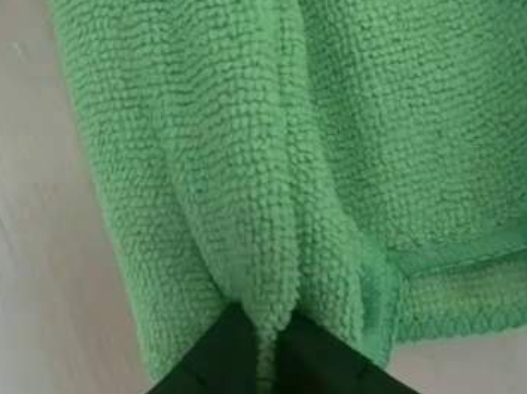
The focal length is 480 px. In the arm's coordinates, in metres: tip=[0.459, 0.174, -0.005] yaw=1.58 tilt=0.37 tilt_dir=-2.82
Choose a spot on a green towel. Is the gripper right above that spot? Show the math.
Green towel: at (368, 130)
Going straight down, the gripper lands at: (257, 315)
Gap right in the picture ≈ 0.023 m
Gap up in the picture ≈ 0.042 m
Picture right, in the arm's axes = (cos(yaw), sin(yaw)) = (cos(1.58), sin(1.58)) = (-0.009, 1.000)
Picture up, in the arm's axes = (-sin(yaw), cos(yaw)) = (-1.000, -0.009)
Move = gap right · picture right + gap up · picture up = 0.023 · (-0.009, 1.000) + 0.042 · (-1.000, -0.009) = (-0.042, 0.023) m
Goal = tip + move = (0.459, 0.174) + (-0.042, 0.023) = (0.417, 0.197) m
Length of the move = √((-0.042)² + 0.023²) = 0.048 m
Lined up (within 0.02 m)? 0.048 ≥ 0.02, so no
